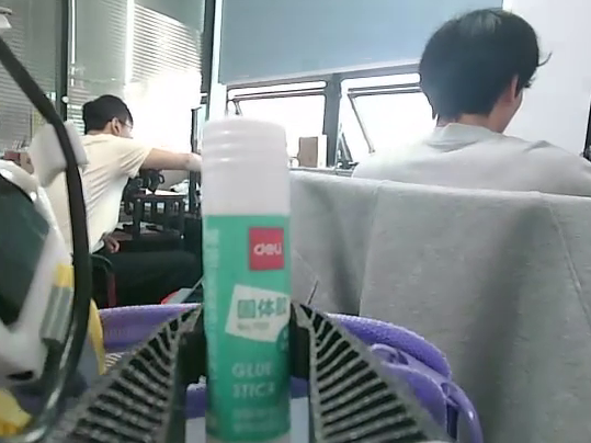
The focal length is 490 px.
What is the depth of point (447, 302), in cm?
62.3
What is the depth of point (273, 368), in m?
0.12
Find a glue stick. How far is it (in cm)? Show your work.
Pixel: (246, 207)
Endpoints: (204, 307), (289, 307)
Span in pixels = 289 - 204 = 85 px
Real span ≈ 2.1 cm
Depth = focal length * real span / span in pixels = 490 * 2.1 / 85 = 12.1 cm
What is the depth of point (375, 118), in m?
2.91
